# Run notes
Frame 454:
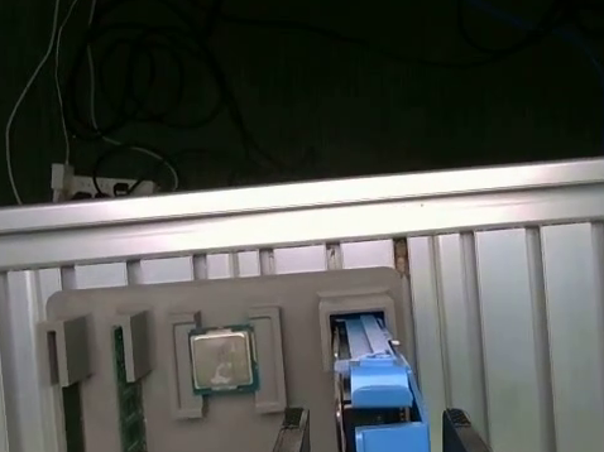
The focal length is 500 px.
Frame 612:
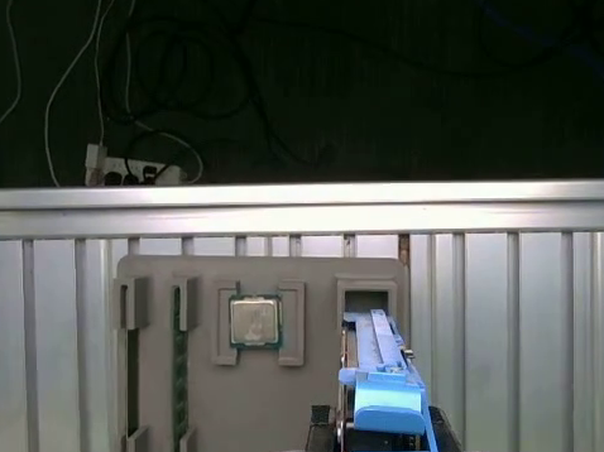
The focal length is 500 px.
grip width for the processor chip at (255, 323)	35 millimeters
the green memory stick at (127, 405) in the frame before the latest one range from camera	268 millimeters
